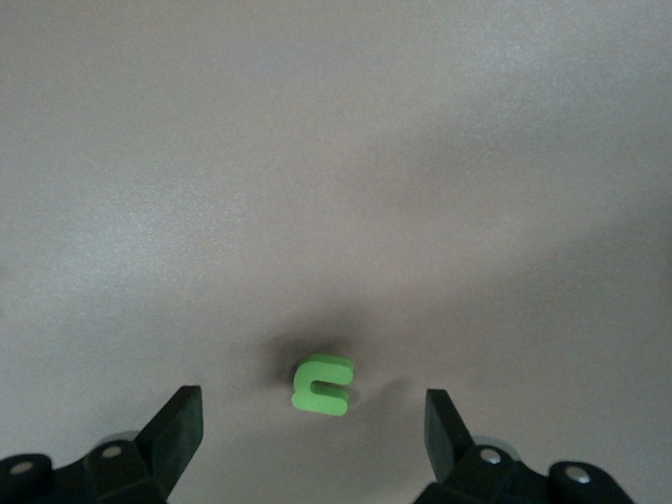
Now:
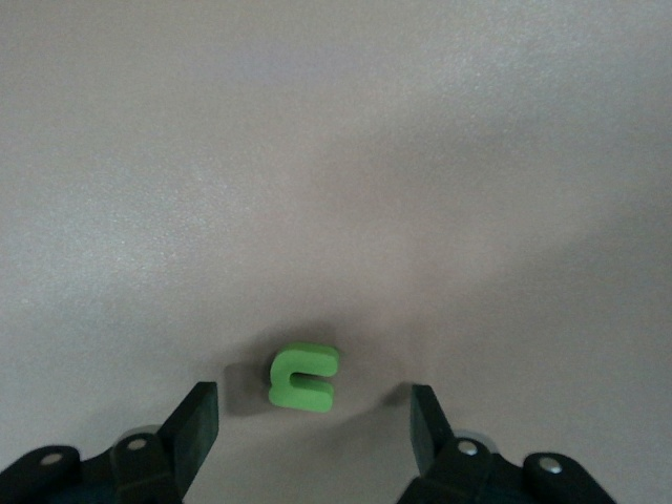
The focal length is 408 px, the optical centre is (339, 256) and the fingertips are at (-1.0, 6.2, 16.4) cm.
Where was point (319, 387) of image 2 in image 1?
[336, 394]
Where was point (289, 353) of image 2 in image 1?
[310, 364]
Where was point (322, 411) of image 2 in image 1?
[338, 414]
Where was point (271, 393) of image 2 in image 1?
[294, 397]
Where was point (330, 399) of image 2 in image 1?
[345, 404]
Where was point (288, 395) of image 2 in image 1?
[308, 400]
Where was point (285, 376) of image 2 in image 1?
[306, 383]
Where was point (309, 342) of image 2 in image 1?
[326, 351]
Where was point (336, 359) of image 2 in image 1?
[351, 369]
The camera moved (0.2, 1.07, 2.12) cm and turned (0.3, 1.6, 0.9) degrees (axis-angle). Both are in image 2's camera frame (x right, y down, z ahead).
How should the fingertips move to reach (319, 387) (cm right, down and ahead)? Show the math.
In image 1: (336, 394)
Lens distortion: small, but the parallax is too slight for a reliable depth
Estimated depth ≈ 15.0 cm
Right of the camera = (x - centre x) × depth / focal length = (319 - 339) × 15.0 / 408 = -0.7 cm
Down from the camera = (y - centre y) × depth / focal length = (387 - 256) × 15.0 / 408 = 4.8 cm
Offset = (right, down, depth) - fingertips = (-0.7, 4.8, 15.0) - (-1.0, 6.2, 16.4) = (0.3, -1.4, -1.4) cm
Would the fingertips close on that exact spot? maybe
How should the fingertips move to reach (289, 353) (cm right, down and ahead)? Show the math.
In image 1: (310, 364)
Lens distortion: small
Without the rotation = (310, 364) rotated by (-0.3, -1.6, -0.9) degrees = (300, 367)
Disparity in y = 367 - 353 = 14 px
Pixels from centre = 367 - 256 = 111 px
Depth = (focal length × move down - pixels from centre × move ahead) / disparity = (408 × 1.07 - 111 × 2.12) / 14 = (436.56 - 235.32) / 14 = 201.24 / 14 = 14.4 cm
Right of the camera = (x - centre x) × depth / focal length = (289 - 339) × 14.4 / 408 = -1.8 cm
Down from the camera = (y - centre y) × depth / focal length = (353 - 256) × 14.4 / 408 = 3.4 cm
Offset = (right, down, depth) - fingertips = (-1.8, 3.4, 14.4) - (-1.0, 6.2, 16.4) = (-0.8, -2.8, -2.0) cm
Would the fingertips close on that exact spot? no
